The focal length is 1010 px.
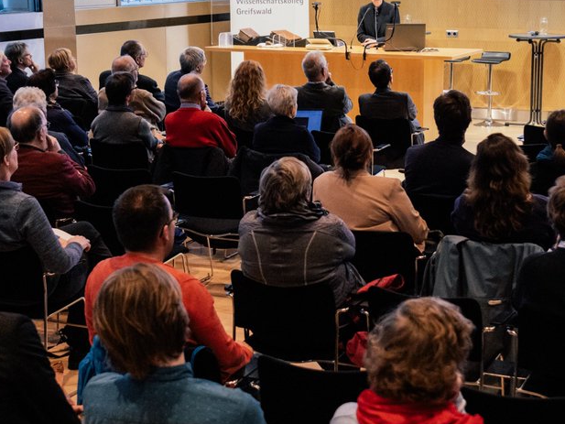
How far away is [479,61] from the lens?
446 inches

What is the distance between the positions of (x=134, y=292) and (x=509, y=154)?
2108mm

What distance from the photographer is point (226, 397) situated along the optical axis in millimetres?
2293

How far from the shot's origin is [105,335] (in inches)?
92.4

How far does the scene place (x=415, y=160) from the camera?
17.4 feet

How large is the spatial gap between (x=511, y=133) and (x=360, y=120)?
14.4 feet

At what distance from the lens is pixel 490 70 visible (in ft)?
39.0

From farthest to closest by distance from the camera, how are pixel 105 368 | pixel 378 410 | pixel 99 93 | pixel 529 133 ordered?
pixel 99 93 > pixel 529 133 > pixel 105 368 > pixel 378 410

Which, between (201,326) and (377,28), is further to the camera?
(377,28)

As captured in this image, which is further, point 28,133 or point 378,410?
point 28,133

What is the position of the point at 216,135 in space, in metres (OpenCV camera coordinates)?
(-0.41, -0.48, 6.37)

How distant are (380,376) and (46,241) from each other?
2525mm

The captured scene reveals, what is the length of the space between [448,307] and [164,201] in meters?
1.34

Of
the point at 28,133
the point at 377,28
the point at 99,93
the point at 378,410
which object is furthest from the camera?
the point at 377,28

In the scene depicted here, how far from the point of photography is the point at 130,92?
6.83 m

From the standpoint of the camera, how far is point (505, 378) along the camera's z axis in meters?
3.70

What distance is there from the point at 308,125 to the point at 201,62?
1673mm

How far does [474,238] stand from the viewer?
408 cm

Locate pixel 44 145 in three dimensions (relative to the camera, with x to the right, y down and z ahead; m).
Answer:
(-1.27, -0.36, 5.49)

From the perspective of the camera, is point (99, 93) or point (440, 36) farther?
point (440, 36)

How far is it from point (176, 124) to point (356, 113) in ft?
18.1

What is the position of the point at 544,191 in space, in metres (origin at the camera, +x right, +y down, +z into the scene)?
(1.35, -0.10, 5.15)

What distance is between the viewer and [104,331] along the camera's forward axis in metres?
2.34
